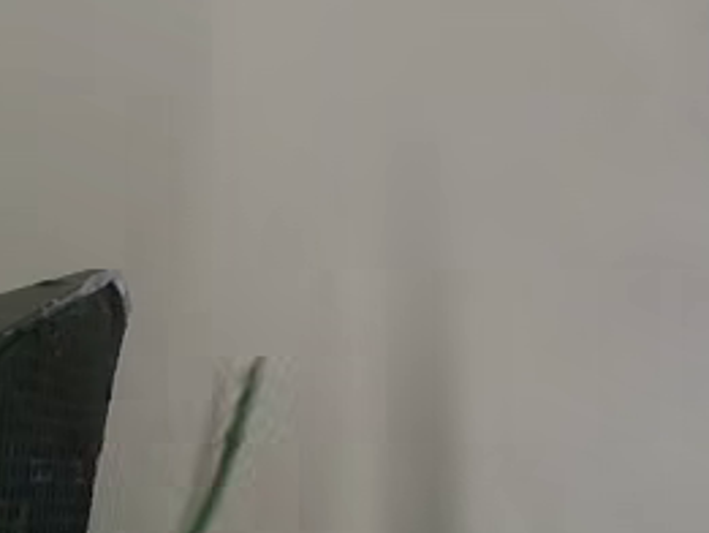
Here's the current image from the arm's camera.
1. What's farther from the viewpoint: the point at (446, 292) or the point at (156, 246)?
The point at (446, 292)
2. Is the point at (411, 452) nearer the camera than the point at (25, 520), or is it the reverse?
The point at (25, 520)
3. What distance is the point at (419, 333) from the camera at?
About 19.6 centimeters
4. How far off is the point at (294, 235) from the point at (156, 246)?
About 2.9 centimeters
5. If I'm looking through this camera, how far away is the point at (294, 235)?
About 18.4 centimeters
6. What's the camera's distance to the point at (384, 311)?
About 19.2 centimeters
